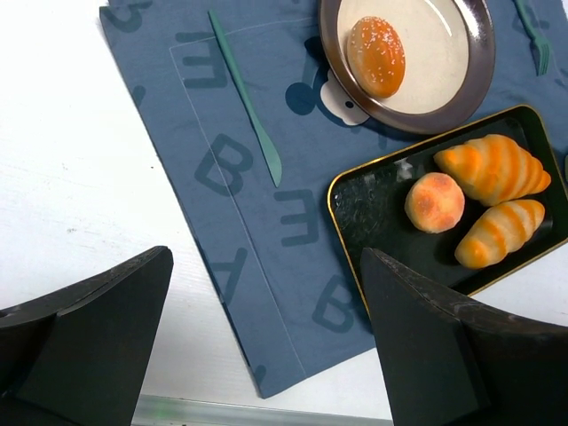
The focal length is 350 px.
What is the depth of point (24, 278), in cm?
29.8
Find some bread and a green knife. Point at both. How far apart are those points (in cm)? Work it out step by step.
Bread: at (375, 55), depth: about 34.5 cm
Green knife: at (248, 106), depth: about 35.3 cm
Difference across the image: about 13.6 cm
Depth difference = 35.3 - 34.5 = 0.8 cm
Distance = sqrt(difference across the image^2 + depth difference^2) = sqrt(13.6^2 + 0.8^2) = 13.6 cm
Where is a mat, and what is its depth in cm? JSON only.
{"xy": [266, 231], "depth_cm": 35.2}
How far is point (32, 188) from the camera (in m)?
0.302
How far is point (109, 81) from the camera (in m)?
0.323
